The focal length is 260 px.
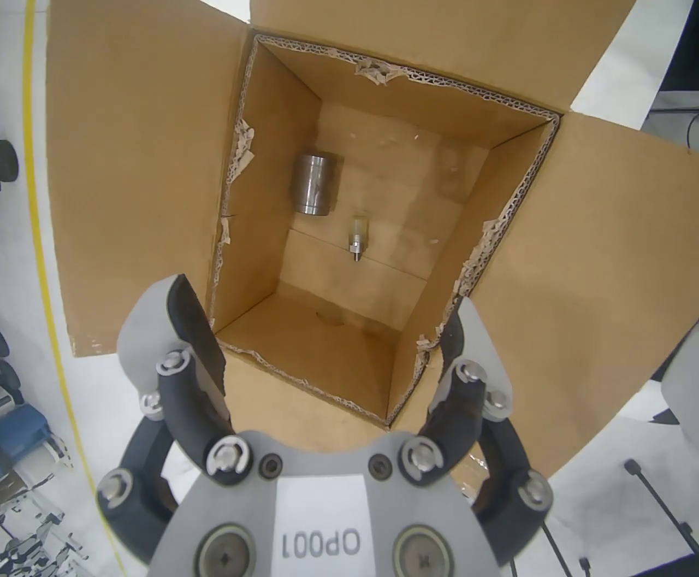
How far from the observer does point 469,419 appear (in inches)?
2.81

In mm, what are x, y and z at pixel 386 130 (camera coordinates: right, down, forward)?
(67, -191, 320)

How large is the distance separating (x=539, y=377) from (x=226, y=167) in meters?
0.315

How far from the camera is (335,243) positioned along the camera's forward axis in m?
0.388

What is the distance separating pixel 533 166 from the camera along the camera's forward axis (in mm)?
163

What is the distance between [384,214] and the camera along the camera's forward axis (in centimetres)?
35.4

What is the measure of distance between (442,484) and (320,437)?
0.853 feet

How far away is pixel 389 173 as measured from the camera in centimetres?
33.5

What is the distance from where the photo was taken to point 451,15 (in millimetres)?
143

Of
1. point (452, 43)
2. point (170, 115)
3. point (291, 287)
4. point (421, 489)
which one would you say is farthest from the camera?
point (291, 287)

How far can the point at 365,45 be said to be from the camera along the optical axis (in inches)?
6.74

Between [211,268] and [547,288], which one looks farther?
[211,268]

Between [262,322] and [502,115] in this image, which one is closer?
[502,115]

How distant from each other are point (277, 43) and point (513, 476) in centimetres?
28.0

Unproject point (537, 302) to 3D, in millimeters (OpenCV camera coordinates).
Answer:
(148, 13, 184)

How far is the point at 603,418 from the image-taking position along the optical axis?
0.609ft

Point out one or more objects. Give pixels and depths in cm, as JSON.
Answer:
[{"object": "small metal fitting", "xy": [356, 237], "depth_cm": 35.5}, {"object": "short metal cylinder", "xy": [313, 183], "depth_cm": 31.9}]

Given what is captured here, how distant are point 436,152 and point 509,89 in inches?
6.02
